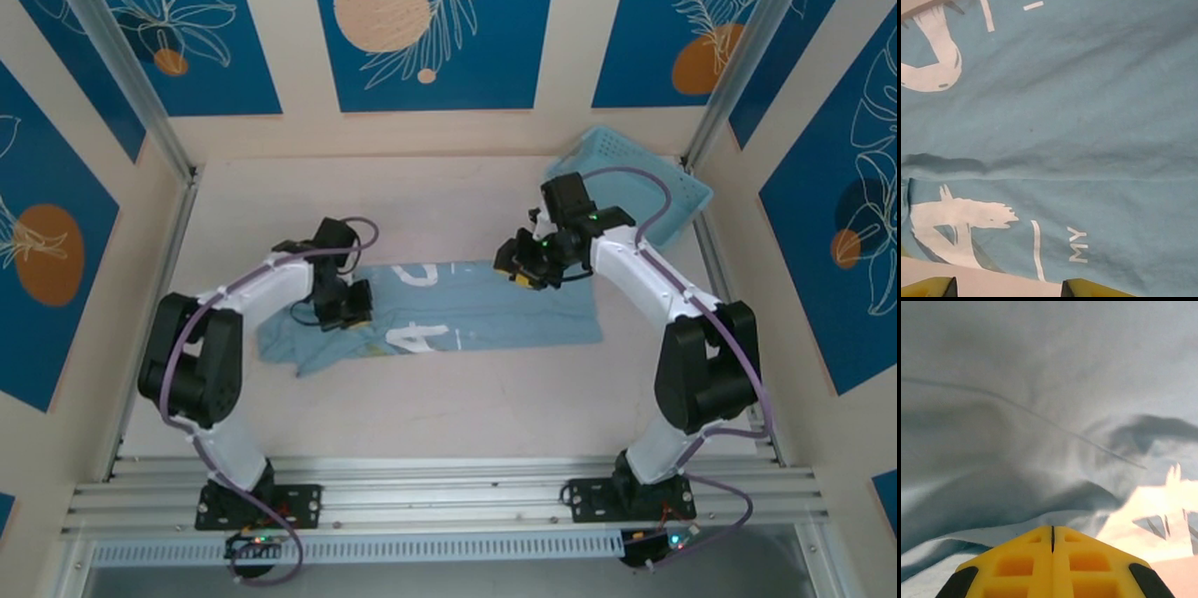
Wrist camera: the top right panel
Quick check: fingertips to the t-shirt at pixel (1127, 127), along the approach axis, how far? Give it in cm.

Around 11.7 cm forward.

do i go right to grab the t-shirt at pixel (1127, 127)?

yep

